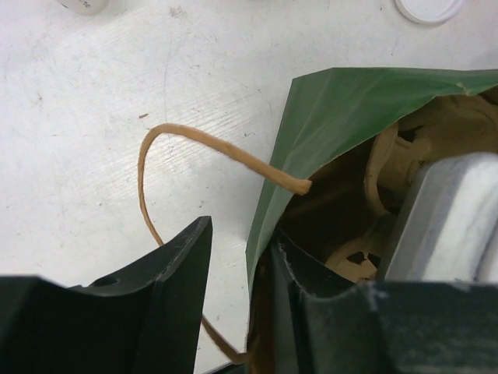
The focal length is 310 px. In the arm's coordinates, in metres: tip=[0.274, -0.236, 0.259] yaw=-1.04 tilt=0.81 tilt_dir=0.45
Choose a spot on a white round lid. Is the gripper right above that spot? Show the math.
White round lid: pixel (422, 15)
Going straight down, the gripper lands at: (230, 188)
Error right in the picture ≈ 0.237 m
Error up in the picture ≈ 0.216 m
Picture right, in the arm's axes = (cos(yaw), sin(yaw)) = (cos(-1.04), sin(-1.04)) = (0.506, -0.862)
Picture up, in the arm's axes = (-sin(yaw), cos(yaw)) = (0.862, 0.506)
Move = error right × picture right + error up × picture up = 0.237 × (0.506, -0.862) + 0.216 × (0.862, 0.506) = (0.306, -0.095) m
New position = tip + move = (0.274, -0.236) + (0.306, -0.095) = (0.580, -0.331) m
Distance to move = √(0.306² + (-0.095)²) = 0.320 m
Lined up (within 0.02 m)? 0.320 ≥ 0.02, so no
